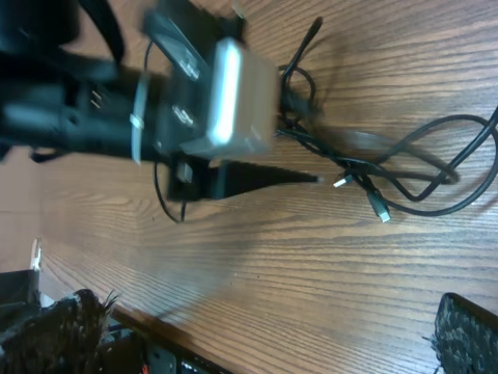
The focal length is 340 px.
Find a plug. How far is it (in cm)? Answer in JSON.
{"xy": [377, 202], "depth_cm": 29.5}
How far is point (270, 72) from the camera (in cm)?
14.7
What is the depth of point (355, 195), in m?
0.322
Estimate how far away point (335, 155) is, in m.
0.333
